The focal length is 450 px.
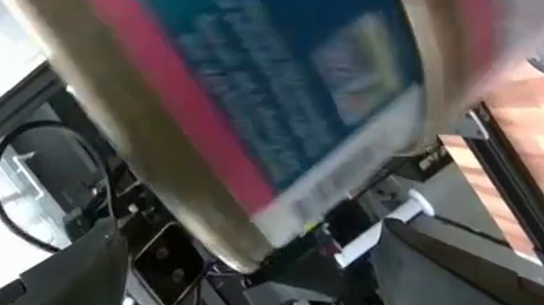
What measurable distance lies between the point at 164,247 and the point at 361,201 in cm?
507.9

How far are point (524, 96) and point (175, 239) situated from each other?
1.696 feet

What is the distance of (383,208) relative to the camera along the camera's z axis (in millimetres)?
4994

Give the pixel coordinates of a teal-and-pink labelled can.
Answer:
(274,78)

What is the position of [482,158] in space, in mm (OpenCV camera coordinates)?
(340, 11, 781)

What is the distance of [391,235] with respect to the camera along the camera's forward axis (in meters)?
0.101

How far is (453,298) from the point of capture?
3.14 inches

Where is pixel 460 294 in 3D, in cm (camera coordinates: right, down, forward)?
(3.1, 2.4, 7.8)

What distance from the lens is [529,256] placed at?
885mm

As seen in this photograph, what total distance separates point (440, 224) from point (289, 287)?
163.77 inches

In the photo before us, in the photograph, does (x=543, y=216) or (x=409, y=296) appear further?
(x=543, y=216)

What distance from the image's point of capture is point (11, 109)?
57.8 centimetres

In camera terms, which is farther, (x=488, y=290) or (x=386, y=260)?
(x=386, y=260)

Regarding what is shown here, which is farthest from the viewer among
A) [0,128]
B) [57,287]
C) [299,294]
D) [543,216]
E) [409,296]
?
[543,216]

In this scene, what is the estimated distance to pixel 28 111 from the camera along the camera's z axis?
58.7 cm

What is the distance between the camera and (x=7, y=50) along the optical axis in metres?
3.470

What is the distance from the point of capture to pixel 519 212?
790mm

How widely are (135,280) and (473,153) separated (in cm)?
66.8
